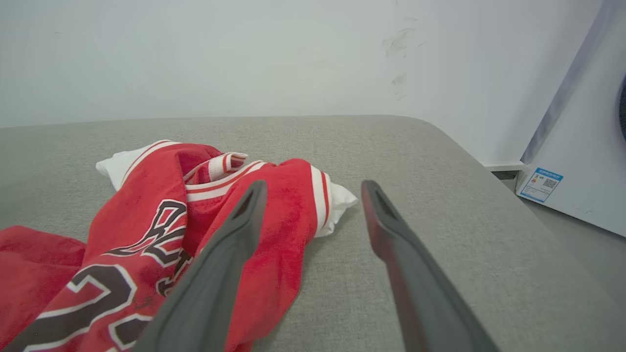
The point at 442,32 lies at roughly 577 millimeters from the camera.
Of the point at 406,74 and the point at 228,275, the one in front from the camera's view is the point at 228,275.
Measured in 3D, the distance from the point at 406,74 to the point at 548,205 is 595 millimeters.
